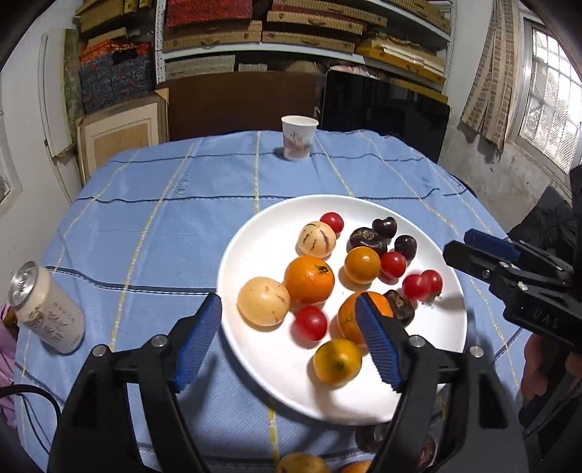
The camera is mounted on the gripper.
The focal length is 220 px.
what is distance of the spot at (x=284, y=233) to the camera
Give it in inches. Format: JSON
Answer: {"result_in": 10.0}
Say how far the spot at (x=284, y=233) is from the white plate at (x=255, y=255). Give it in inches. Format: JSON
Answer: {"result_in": 1.9}
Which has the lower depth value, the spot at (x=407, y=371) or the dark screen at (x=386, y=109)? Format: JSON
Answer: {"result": "spot at (x=407, y=371)"}
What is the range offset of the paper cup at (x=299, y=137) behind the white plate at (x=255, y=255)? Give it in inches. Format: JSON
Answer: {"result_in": 6.9}
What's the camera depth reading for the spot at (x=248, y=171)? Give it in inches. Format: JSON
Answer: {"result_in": 15.5}
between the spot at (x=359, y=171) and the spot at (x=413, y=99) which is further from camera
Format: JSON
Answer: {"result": "spot at (x=413, y=99)"}
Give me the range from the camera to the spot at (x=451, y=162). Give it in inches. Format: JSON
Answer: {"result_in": 52.2}
